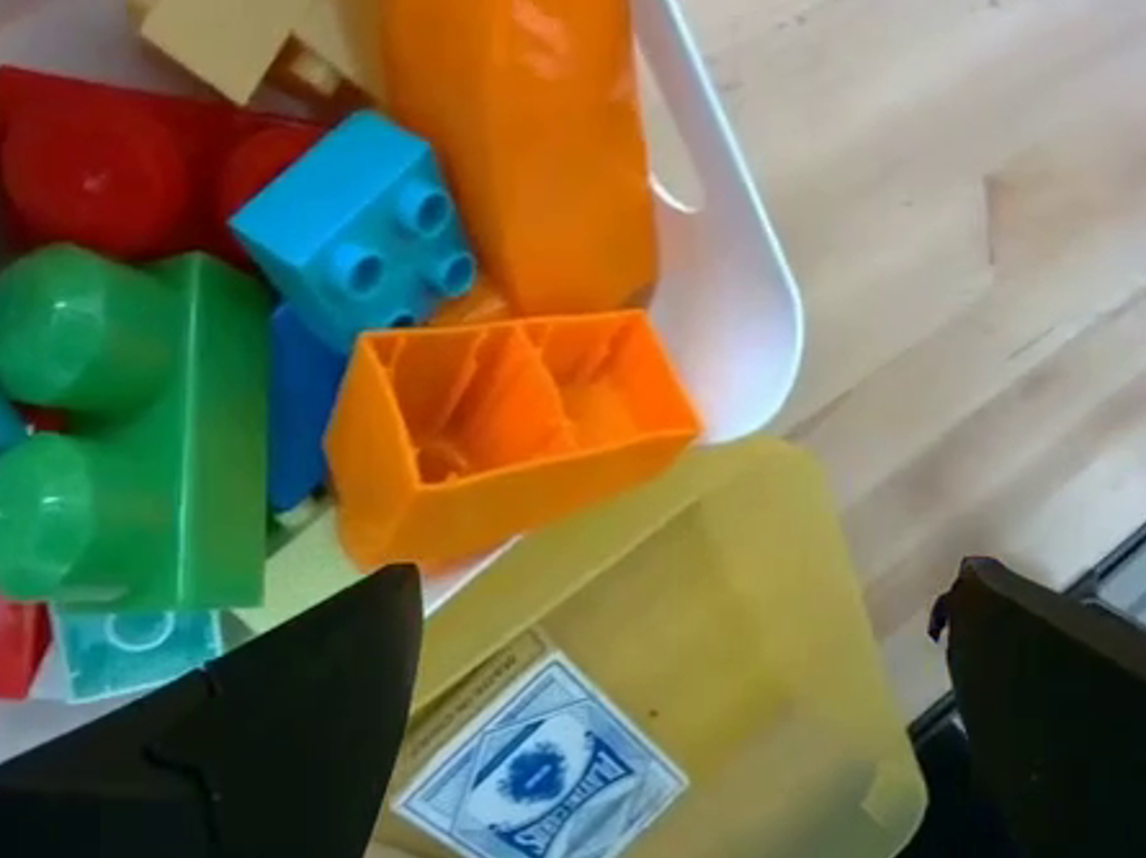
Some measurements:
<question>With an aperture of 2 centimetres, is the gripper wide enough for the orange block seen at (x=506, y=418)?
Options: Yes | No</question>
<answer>No</answer>
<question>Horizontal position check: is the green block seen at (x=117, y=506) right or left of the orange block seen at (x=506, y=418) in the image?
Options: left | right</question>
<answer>left</answer>
